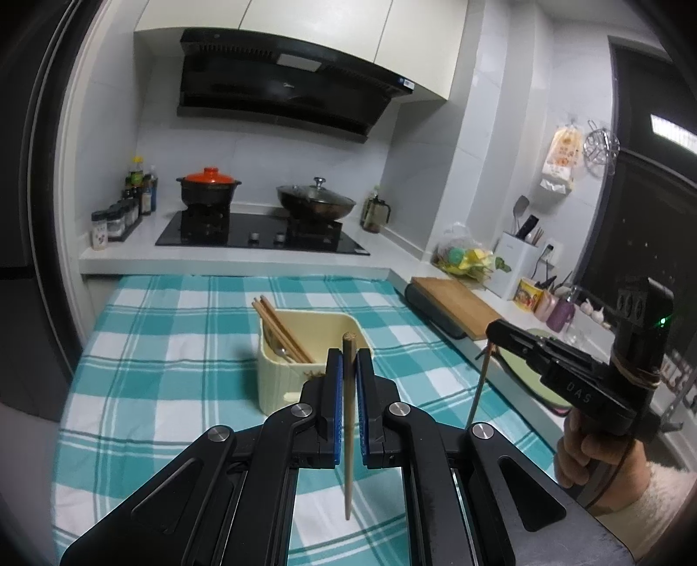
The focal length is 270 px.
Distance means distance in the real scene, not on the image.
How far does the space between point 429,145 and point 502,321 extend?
108.3cm

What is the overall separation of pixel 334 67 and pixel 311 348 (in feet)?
3.063

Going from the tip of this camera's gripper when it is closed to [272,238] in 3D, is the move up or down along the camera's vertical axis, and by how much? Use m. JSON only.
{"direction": "up", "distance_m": 0.210}

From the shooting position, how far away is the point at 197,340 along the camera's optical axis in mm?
468

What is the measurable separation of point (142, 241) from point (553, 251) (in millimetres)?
1483

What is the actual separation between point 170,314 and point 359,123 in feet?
3.569

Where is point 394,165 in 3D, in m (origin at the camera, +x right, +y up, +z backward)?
(0.244, 0.628, -1.261)

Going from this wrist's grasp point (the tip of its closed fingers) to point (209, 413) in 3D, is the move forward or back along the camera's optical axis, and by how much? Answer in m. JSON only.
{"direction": "forward", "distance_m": 0.210}

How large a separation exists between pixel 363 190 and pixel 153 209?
105.2 centimetres

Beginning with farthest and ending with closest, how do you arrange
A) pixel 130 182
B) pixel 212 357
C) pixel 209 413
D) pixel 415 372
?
pixel 130 182 > pixel 415 372 > pixel 212 357 > pixel 209 413

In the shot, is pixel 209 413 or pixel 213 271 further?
pixel 213 271

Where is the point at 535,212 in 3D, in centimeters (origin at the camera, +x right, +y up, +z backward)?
(81.0, 32.6, -91.0)

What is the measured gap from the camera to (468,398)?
19.68 inches

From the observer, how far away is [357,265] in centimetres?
86.8

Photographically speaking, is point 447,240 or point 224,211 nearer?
point 224,211

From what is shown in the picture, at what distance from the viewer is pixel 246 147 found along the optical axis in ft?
3.376

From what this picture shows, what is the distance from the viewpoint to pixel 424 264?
42.01 inches

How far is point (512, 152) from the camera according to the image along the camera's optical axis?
2.739 feet

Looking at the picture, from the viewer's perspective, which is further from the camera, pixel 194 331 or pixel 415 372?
pixel 415 372

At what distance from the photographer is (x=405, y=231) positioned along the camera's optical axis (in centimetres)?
119.7

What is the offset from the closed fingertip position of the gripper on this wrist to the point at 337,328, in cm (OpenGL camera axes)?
(-1.5, -3.7, -34.3)

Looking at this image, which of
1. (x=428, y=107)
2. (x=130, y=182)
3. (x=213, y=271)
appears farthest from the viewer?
(x=428, y=107)

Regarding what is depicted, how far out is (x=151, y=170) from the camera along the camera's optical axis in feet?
2.786

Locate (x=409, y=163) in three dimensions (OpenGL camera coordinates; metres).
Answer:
(0.300, 0.590, -1.150)

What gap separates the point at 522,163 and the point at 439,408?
3.270ft

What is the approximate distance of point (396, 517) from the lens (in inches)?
10.17

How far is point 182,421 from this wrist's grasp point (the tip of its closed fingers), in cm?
34.0
